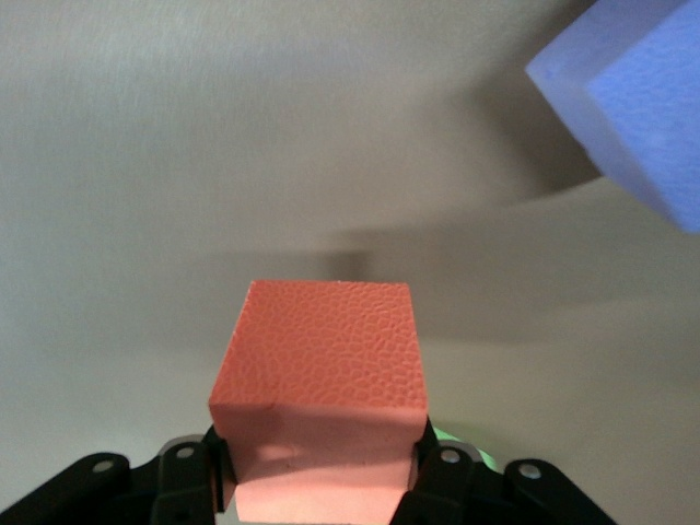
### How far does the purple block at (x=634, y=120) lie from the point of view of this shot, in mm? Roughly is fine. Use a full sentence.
Relative to the camera, the purple block at (x=634, y=120) sits at a depth of 108 mm.

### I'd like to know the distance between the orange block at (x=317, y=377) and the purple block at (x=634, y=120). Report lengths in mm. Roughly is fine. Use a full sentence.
The distance from the orange block at (x=317, y=377) to the purple block at (x=634, y=120) is 108 mm.

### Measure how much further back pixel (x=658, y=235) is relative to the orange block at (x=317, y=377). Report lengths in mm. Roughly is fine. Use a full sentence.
In this image, pixel (x=658, y=235) is behind the orange block at (x=317, y=377) by roughly 67 mm.

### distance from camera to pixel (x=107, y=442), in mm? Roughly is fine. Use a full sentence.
Pixel (x=107, y=442) sits 310 mm from the camera.

